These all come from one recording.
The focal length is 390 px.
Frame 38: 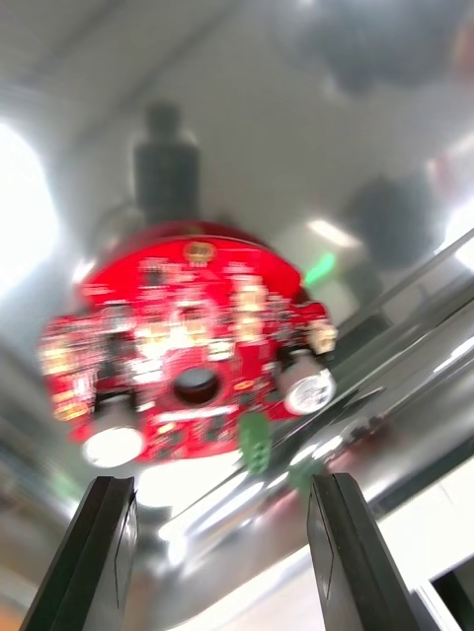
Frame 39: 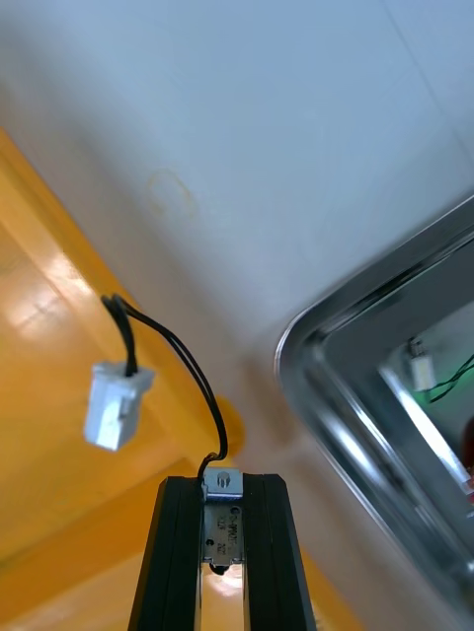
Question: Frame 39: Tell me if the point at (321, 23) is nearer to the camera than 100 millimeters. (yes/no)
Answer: No

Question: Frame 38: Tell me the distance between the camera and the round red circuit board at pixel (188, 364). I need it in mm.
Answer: Around 127 millimeters

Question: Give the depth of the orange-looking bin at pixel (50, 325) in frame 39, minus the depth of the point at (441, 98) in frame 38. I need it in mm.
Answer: 127 millimeters

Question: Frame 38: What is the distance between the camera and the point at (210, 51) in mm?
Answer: Around 108 millimeters

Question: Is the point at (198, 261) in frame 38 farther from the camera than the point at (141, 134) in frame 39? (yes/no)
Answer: No

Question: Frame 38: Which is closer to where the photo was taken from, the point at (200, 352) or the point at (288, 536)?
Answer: The point at (200, 352)

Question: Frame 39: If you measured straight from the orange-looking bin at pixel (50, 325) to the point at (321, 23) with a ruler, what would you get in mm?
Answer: Around 230 millimeters

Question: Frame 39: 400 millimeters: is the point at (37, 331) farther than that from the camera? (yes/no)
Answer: No

